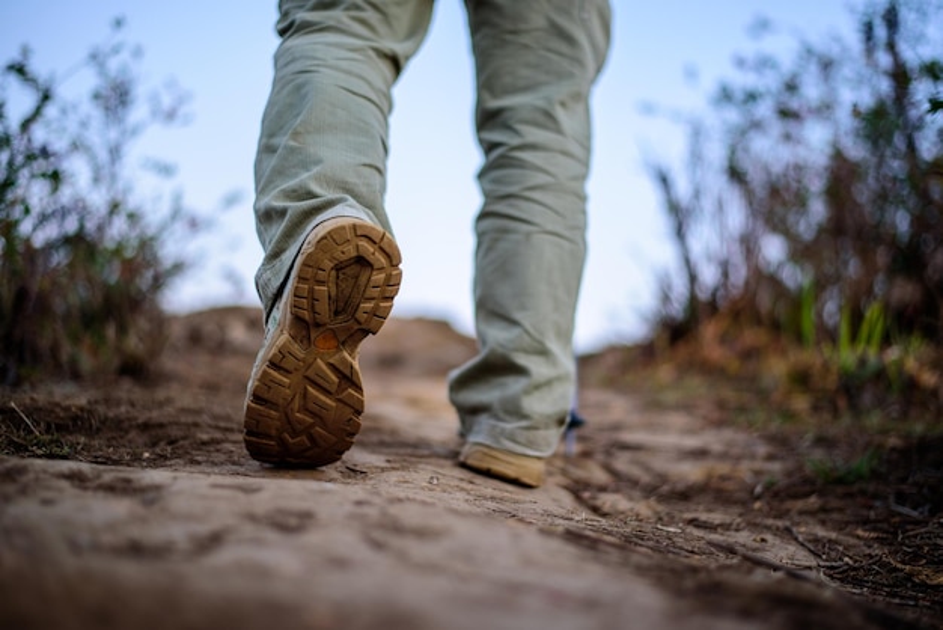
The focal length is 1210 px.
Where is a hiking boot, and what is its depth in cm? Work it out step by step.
Position in the image: (321, 344)
Endpoints: (279, 461), (360, 220)
Size in the image = sqrt((360 - 279)^2 + (461 - 220)^2) = 254 px
Physical size: about 25.0 cm
Distance = focal length * physical size / size in the image = 1210 * 25.0 / 254 = 119.1 cm
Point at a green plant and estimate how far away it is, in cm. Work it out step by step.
Position in the image: (845, 469)
Endpoints: (811, 472), (878, 464)
Size in the image = sqrt((878 - 811)^2 + (472 - 464)^2) = 67 px
Physical size: about 9.9 cm
Distance = focal length * physical size / size in the image = 1210 * 9.9 / 67 = 178.8 cm
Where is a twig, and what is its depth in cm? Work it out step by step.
Position in the image: (762, 561)
Endpoints: (707, 541), (815, 581)
Size in the image = sqrt((815 - 707)^2 + (581 - 541)^2) = 115 px
Physical size: about 9.9 cm
Distance = focal length * physical size / size in the image = 1210 * 9.9 / 115 = 104.2 cm
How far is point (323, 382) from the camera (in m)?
1.202
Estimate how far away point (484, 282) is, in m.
1.525
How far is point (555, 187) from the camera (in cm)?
150.8
